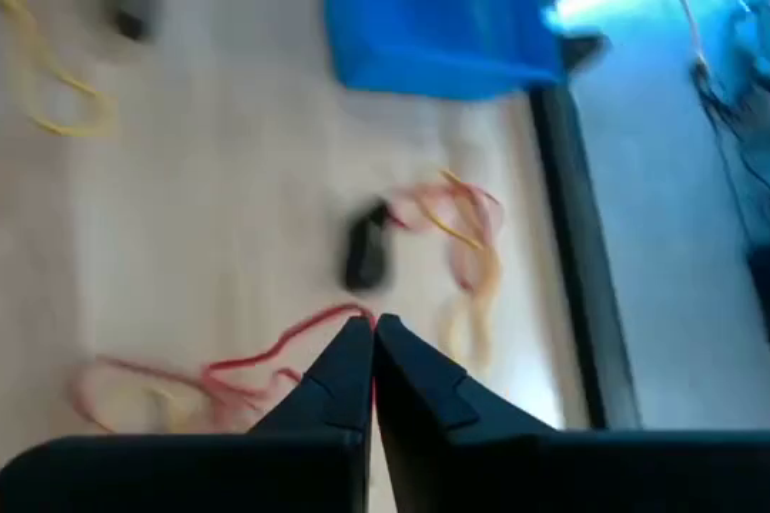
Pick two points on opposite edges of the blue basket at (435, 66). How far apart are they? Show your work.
Actual size: about 15.4 cm
Edge pixels: (331, 49), (559, 49)
Size in pixels = 559 - 331 = 228 px
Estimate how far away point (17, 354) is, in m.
0.196
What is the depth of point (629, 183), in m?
1.840
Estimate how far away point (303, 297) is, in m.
0.257
